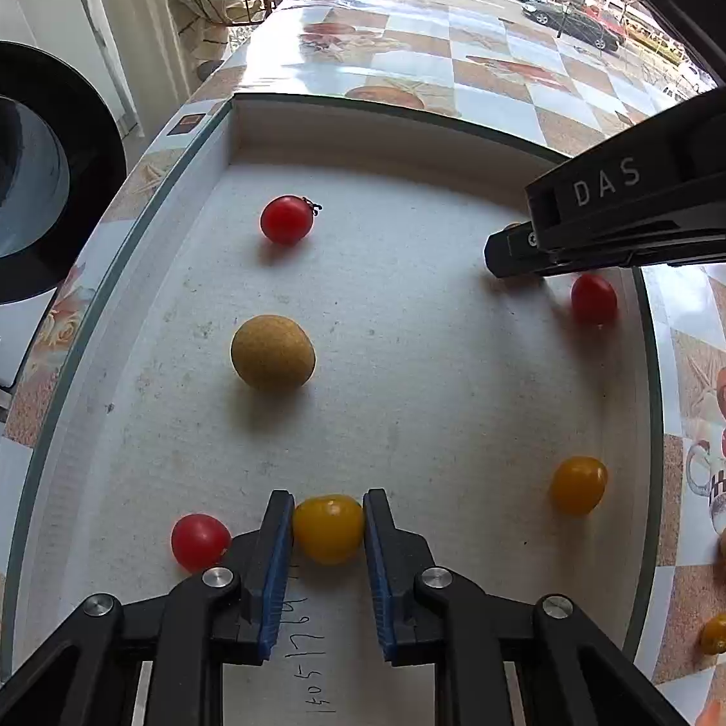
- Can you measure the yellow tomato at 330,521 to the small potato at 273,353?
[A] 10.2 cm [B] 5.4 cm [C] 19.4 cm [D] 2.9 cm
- B
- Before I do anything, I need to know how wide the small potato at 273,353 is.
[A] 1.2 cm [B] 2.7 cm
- B
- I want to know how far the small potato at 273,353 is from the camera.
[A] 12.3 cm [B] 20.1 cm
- A
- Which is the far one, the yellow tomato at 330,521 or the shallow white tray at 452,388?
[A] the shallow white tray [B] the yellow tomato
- A
